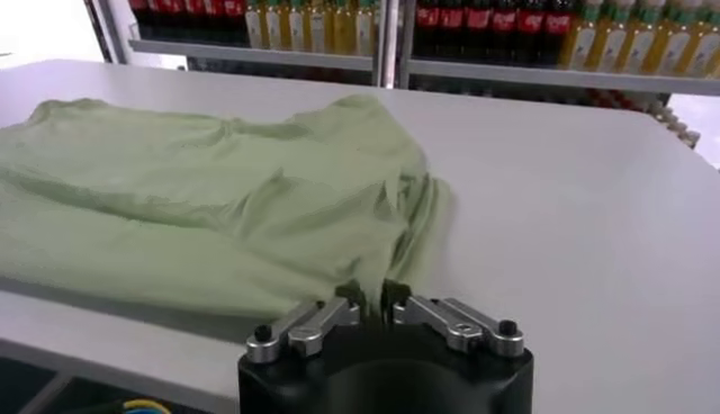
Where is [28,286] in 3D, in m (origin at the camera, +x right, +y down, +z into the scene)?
(-0.238, 0.053, 0.263)

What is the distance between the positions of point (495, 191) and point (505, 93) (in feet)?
3.331

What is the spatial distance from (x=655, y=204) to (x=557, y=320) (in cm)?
22.7

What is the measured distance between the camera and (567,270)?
0.309 metres

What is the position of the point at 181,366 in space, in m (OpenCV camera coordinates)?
(-0.113, 0.096, 0.229)

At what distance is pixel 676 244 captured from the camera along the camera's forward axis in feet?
1.112

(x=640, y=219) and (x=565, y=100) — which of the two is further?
(x=565, y=100)

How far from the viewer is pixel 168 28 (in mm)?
1260

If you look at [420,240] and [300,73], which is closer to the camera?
[420,240]

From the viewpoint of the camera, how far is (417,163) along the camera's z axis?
1.416 feet

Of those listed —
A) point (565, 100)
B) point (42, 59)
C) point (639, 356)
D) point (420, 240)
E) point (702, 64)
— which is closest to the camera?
point (639, 356)

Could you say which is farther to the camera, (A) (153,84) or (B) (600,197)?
(A) (153,84)

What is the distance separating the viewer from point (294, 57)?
46.59 inches

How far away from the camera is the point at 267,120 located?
0.547 meters

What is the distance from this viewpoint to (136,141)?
47.5 cm

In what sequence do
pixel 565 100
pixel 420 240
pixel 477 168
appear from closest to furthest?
pixel 420 240 → pixel 477 168 → pixel 565 100

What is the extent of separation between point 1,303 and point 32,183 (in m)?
0.168

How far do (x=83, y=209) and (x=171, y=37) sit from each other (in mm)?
1173

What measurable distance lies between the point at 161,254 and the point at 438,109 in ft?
1.506

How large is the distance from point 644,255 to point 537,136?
0.242 metres

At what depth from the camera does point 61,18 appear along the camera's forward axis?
6.628 ft

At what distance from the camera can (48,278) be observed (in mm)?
258

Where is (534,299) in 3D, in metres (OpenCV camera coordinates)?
(0.130, 0.067, 0.283)
